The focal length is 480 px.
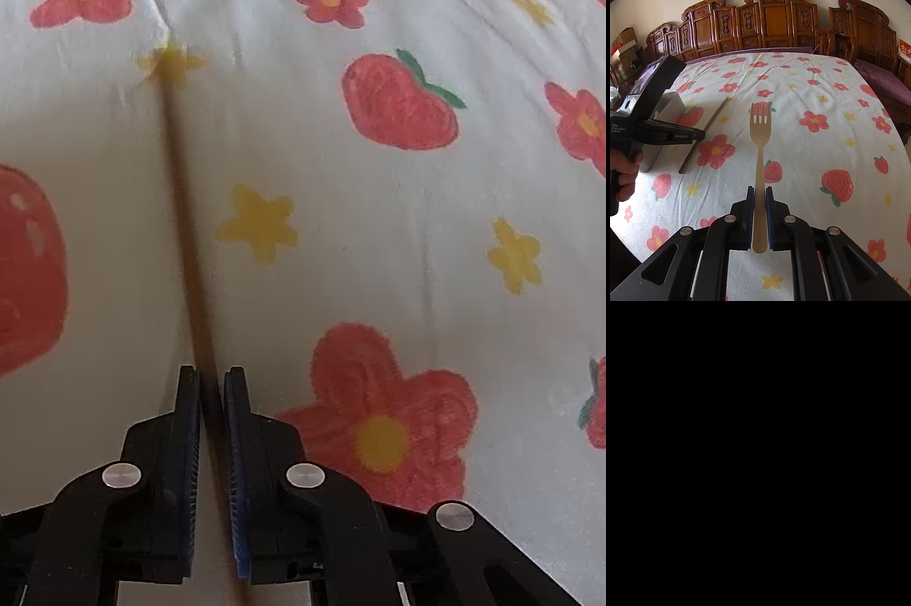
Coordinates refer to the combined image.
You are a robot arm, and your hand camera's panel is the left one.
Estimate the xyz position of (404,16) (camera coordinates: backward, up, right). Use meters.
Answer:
(-0.190, 0.129, 0.053)

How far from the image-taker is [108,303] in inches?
5.13

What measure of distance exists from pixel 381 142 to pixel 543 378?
0.331 feet

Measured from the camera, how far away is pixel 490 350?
15.0cm

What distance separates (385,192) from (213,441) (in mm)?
96

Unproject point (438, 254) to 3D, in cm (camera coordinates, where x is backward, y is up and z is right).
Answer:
(-15.6, 1.5, 4.5)

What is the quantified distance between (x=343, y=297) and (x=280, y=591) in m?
0.09

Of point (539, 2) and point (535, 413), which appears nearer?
point (535, 413)

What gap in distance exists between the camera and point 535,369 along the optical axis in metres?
0.15

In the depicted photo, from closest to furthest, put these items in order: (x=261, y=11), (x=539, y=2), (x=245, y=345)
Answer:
(x=245, y=345) → (x=261, y=11) → (x=539, y=2)

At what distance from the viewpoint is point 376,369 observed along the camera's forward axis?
14.1cm

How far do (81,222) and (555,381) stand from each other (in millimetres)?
168

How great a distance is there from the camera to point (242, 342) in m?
0.14

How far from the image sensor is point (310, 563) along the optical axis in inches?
2.83

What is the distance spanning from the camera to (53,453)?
115 millimetres

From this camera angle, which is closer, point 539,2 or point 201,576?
point 201,576

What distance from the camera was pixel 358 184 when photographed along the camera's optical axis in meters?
0.16
